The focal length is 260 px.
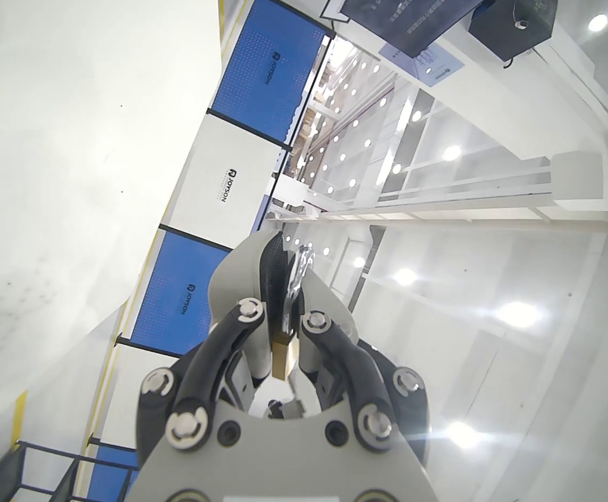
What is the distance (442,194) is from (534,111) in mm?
2161

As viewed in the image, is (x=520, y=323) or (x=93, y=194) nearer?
(x=93, y=194)

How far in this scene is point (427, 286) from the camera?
16.886 feet

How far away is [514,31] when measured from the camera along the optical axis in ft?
7.256

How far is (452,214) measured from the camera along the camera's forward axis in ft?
15.690

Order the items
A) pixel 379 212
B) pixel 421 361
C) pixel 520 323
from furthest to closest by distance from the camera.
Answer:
pixel 379 212 > pixel 421 361 > pixel 520 323

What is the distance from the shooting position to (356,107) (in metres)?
7.483

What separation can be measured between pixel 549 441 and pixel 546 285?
2476mm

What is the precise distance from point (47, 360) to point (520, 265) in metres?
5.669

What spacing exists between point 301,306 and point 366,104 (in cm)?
835.2

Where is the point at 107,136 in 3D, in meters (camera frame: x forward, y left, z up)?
(0.249, 0.207, 0.121)

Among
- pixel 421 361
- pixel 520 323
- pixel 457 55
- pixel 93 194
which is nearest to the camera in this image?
pixel 93 194

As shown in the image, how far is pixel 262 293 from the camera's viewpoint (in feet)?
0.351

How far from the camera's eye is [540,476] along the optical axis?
363.6cm

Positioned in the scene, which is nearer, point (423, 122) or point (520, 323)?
point (520, 323)

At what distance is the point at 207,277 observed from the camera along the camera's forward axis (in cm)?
308.0

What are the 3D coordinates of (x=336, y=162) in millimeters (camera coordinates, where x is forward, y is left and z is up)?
(8121, -1009, 2765)

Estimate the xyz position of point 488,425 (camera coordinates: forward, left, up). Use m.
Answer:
(4.155, -3.147, -2.960)

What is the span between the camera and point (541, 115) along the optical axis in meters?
2.850

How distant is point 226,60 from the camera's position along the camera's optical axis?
2.823 meters

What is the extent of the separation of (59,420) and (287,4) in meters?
4.925

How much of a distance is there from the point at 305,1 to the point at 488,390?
626.0cm
